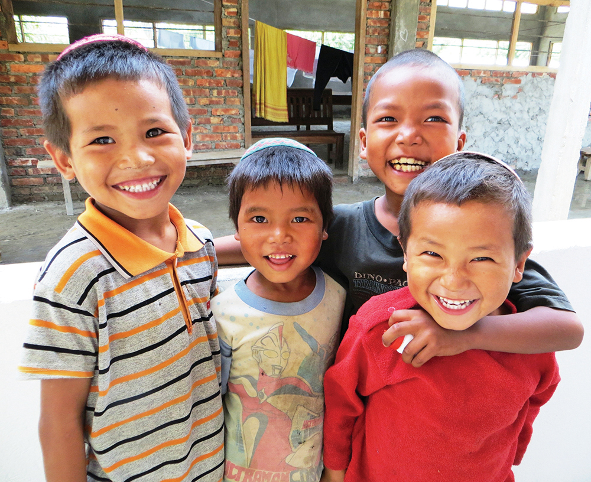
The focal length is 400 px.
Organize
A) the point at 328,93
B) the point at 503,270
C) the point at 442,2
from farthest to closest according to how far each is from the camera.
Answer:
the point at 442,2, the point at 328,93, the point at 503,270

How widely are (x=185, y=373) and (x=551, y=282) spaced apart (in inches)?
36.4

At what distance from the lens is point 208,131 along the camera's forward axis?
584cm

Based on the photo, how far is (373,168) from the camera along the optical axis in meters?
1.25

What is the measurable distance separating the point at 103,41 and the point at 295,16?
37.5 ft

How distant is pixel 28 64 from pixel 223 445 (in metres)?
5.67

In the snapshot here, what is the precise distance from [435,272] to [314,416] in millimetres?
561

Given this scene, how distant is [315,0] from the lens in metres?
10.8

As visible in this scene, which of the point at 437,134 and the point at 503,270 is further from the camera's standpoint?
the point at 437,134

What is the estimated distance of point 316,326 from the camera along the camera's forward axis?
43.0 inches

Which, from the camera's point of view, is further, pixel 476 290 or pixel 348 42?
pixel 348 42

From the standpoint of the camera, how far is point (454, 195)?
830 millimetres

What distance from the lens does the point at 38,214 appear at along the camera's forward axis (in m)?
4.96

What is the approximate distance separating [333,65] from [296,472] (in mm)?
7367

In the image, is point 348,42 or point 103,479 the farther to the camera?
point 348,42

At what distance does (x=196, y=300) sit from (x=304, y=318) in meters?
0.29

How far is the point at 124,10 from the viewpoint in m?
8.95

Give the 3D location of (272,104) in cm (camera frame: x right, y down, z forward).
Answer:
(-38, -228, 664)

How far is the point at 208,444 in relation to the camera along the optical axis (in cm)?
103

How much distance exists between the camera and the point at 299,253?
1061 mm

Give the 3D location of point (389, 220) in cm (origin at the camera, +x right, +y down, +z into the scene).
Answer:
(28, -6, 119)

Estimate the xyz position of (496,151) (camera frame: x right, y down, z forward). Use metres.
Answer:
(3.90, -1.74, 7.70)

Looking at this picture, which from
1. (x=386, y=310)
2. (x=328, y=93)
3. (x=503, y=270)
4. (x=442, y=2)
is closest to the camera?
(x=503, y=270)
